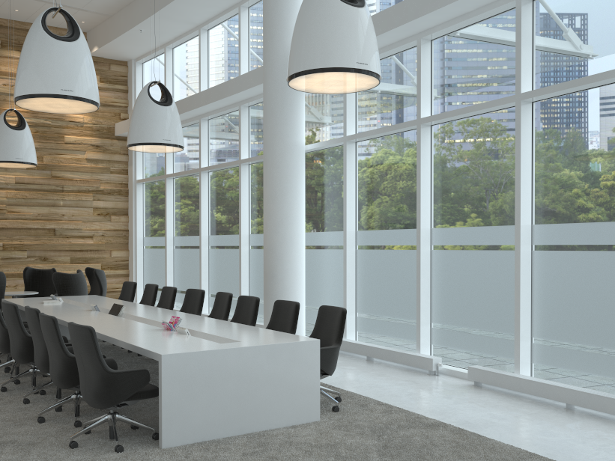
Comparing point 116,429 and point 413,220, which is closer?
point 116,429

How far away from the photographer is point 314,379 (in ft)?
19.2

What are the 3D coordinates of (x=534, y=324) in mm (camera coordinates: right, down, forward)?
(2444, 1016, 7209)

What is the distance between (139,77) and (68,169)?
2.86 meters

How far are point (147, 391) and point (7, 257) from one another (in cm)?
1116

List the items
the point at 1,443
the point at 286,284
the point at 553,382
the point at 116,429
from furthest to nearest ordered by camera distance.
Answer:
the point at 286,284 > the point at 553,382 > the point at 116,429 > the point at 1,443

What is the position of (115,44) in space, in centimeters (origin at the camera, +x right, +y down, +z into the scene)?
(-434, -421, 1508)

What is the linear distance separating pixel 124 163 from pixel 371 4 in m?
8.71

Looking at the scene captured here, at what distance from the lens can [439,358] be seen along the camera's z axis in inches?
318

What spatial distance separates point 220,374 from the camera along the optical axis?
5.31 meters

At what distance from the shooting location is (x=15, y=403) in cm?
646

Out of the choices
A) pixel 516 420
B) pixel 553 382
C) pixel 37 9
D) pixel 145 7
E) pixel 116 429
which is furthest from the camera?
pixel 37 9

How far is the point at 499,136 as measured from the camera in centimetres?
769

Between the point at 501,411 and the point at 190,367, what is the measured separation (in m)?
3.04

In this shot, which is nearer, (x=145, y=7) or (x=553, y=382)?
(x=553, y=382)

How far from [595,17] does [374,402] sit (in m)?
4.35

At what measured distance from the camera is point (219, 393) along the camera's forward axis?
5.30 meters

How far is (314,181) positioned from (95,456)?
674 centimetres

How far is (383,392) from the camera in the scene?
23.3ft

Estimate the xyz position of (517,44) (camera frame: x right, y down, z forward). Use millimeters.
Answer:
(2245, -1990, 7285)

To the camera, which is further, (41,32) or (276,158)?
(276,158)

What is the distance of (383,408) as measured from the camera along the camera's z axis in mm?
6323

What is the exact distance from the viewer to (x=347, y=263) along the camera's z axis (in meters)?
9.86
